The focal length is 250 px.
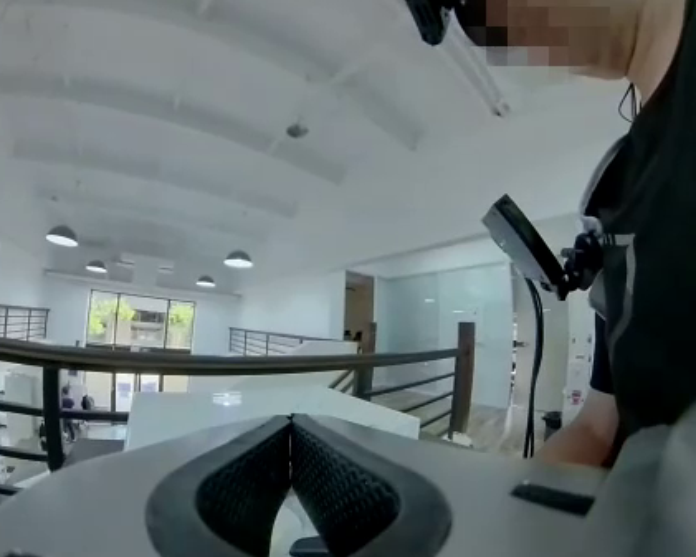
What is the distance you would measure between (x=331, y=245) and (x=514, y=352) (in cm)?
376.4

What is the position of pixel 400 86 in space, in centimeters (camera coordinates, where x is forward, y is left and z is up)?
(253.4, -69.0, 218.5)

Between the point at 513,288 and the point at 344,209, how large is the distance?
3.285 meters

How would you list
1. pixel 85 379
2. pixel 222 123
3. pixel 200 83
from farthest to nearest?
1. pixel 85 379
2. pixel 222 123
3. pixel 200 83

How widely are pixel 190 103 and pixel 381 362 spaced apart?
3.734 m

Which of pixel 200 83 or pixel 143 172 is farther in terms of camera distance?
pixel 143 172

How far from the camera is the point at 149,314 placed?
17.377 feet

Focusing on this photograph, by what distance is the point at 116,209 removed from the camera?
12.166 feet

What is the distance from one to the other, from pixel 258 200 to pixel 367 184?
230.0cm

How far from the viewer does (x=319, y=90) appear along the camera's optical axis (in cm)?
238.8

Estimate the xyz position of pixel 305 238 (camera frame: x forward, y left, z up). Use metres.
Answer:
(4.955, 0.850, 0.808)

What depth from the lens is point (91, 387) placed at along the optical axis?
12.986 feet

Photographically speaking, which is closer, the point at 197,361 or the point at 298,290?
the point at 197,361

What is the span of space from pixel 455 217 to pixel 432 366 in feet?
10.186

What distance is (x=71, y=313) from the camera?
3.849 meters

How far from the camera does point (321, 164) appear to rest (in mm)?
4067

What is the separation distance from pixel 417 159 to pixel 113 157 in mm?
4997

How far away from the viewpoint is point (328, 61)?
2.220m

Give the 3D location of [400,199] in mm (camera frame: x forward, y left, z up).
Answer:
(3519, -765, 1117)

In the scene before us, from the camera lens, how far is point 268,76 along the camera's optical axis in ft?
7.750

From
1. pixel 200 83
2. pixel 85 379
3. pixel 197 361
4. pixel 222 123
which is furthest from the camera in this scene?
pixel 85 379

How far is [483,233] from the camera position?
8.860 feet

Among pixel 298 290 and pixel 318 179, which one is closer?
pixel 318 179
